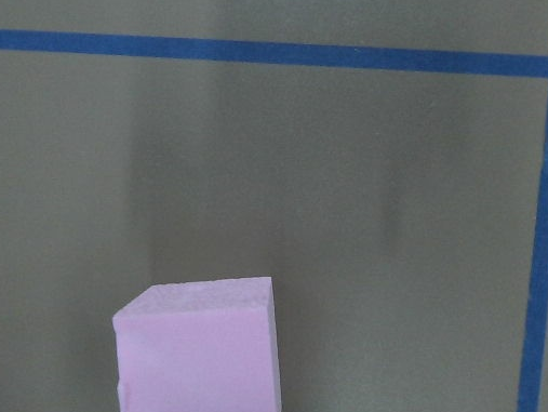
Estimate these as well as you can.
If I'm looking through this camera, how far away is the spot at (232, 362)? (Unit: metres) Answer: 0.183m.
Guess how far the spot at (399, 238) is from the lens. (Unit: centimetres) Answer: 24.6cm.
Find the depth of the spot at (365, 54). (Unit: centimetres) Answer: 24.1cm.
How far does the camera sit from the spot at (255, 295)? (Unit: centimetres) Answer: 20.6cm.
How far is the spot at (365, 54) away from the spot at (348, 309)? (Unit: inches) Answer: 4.9in.
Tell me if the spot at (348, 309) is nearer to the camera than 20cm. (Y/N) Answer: N.
